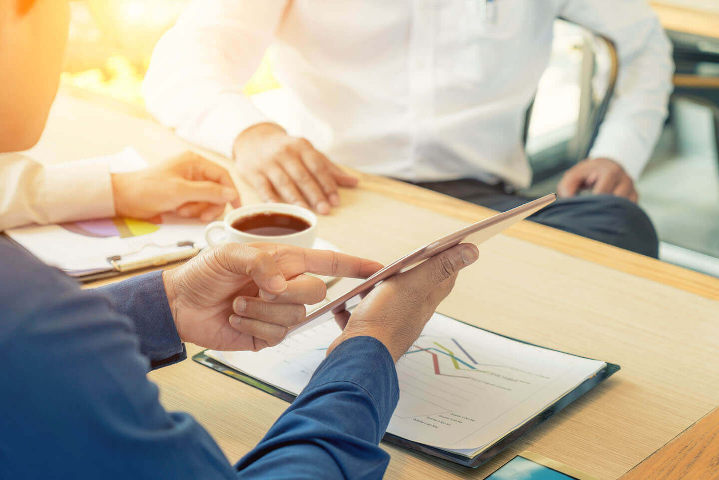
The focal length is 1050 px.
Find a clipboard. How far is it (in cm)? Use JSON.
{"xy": [434, 450], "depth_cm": 81.3}
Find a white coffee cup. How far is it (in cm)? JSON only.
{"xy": [243, 237], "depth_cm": 100.8}
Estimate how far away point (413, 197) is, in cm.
126.5
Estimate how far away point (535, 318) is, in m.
0.993
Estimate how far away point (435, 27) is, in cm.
148.9
